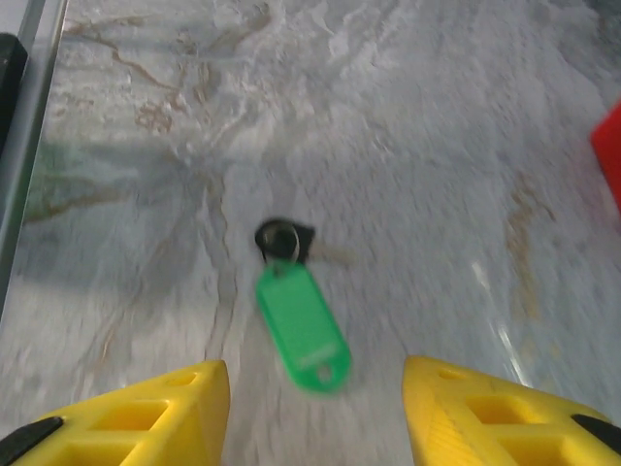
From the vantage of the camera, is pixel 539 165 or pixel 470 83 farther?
pixel 470 83

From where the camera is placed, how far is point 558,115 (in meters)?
0.20

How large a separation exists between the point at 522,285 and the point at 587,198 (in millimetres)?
60

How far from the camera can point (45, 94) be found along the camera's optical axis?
193 millimetres

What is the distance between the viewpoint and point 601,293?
144 millimetres

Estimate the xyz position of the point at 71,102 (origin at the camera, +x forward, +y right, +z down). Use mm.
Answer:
(190, -122, -66)

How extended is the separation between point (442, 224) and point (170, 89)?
15.2 cm

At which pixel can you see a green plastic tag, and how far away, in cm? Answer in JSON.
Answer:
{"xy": [301, 325], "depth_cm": 13.1}

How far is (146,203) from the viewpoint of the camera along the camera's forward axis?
160 millimetres

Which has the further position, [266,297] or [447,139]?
[447,139]

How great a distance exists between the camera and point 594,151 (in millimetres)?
182

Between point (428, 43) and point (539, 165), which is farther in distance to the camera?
point (428, 43)

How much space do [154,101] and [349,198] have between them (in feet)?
0.37

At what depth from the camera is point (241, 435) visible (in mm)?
117

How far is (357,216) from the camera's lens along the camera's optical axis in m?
0.16

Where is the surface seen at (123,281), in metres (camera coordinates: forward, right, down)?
(0.142, -0.071, 0.018)

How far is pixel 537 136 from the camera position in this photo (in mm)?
187

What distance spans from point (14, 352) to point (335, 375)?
10.9 centimetres
